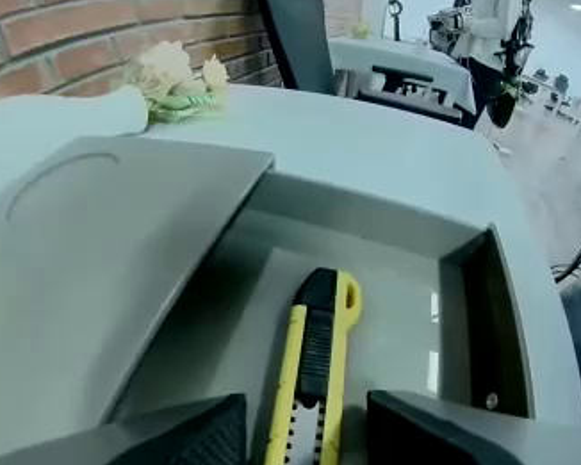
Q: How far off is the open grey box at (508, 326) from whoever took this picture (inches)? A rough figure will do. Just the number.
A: 4
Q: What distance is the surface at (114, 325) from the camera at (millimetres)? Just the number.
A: 78
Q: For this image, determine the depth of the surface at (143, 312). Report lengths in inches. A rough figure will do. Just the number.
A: 3
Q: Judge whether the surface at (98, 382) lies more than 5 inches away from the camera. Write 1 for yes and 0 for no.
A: 0
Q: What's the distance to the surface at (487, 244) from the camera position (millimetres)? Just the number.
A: 138
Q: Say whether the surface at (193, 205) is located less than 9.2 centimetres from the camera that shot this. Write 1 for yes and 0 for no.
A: 0
